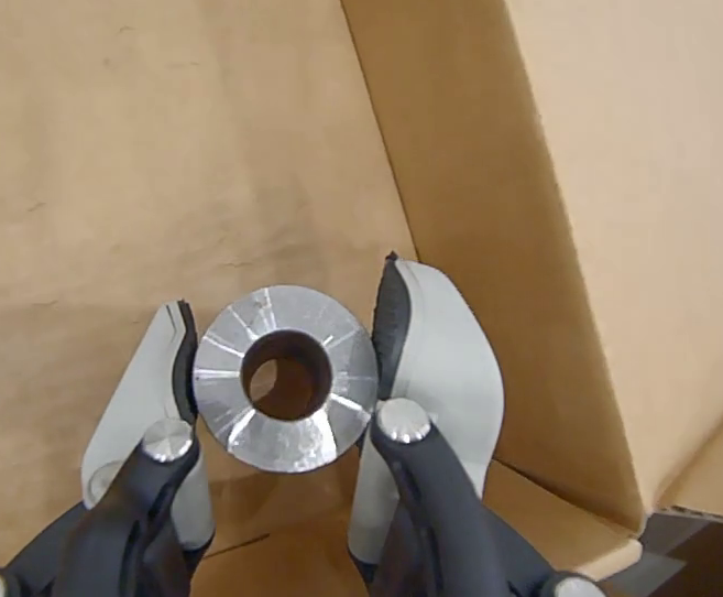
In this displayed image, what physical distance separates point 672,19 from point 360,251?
0.408 feet

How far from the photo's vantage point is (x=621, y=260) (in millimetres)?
124

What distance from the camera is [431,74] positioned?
0.458 ft

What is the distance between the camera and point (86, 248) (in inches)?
5.83

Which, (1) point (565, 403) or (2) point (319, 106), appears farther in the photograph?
(2) point (319, 106)

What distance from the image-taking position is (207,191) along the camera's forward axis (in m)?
0.16

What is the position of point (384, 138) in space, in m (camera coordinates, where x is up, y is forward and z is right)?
(0.051, 0.170, 0.006)

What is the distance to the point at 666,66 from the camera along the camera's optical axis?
0.16 meters

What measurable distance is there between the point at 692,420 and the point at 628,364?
0.101ft

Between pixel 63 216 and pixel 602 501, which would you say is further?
pixel 63 216

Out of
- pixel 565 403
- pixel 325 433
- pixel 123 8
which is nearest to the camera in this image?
pixel 325 433

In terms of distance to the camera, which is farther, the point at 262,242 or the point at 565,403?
the point at 262,242

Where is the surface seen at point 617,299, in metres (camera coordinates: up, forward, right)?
(0.000, 0.121, 0.056)

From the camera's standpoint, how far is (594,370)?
0.12 m

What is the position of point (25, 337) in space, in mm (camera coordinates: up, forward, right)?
(-11, 143, -98)

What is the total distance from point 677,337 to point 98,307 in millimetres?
157

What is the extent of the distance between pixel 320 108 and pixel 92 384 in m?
0.11

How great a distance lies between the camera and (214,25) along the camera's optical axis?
159 mm

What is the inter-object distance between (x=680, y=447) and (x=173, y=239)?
0.14 metres

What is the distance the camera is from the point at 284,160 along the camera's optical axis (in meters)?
0.16

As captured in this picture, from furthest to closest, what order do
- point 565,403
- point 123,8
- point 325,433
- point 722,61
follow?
1. point 722,61
2. point 123,8
3. point 565,403
4. point 325,433

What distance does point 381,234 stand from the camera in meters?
0.17

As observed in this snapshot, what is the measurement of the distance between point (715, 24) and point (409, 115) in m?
0.15
